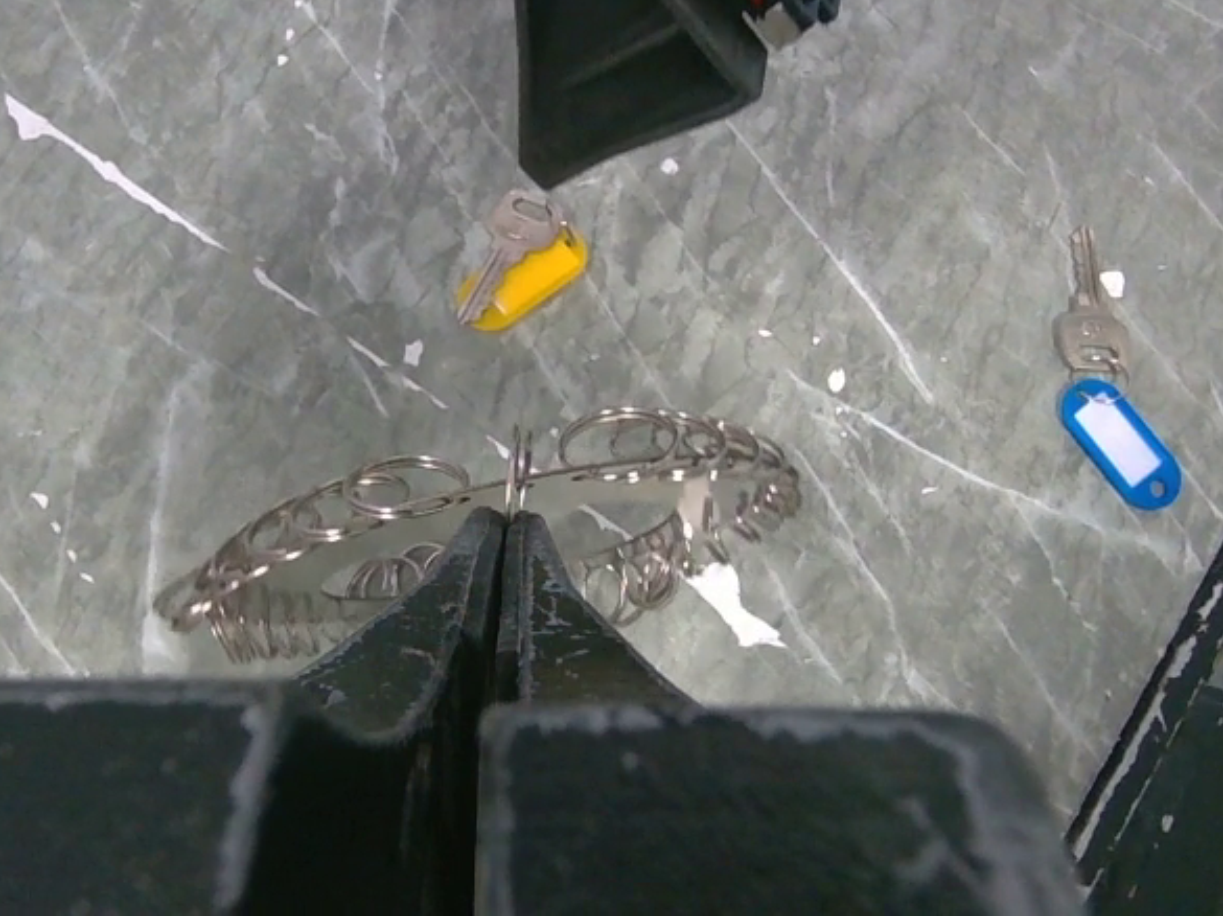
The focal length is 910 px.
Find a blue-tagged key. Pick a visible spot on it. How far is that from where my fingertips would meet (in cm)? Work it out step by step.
Where the fingertips would meet: pixel (510, 526), depth ≈ 14.9 cm
Blue-tagged key: pixel (1100, 419), depth ≈ 29.9 cm
Forward = object depth - fingertip depth = 29.9 - 14.9 = 15.0 cm
Right of the fingertips ≈ 19.1 cm
Down from the fingertips ≈ -1.8 cm
Straight-line distance = √(forward² + right² + down²) = √(15.0² + 19.1² + (-1.8)²) = 24.4 cm
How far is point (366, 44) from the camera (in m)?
0.328
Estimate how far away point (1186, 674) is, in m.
0.284
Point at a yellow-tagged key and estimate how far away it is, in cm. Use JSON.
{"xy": [552, 266], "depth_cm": 30.8}
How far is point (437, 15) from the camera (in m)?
0.331
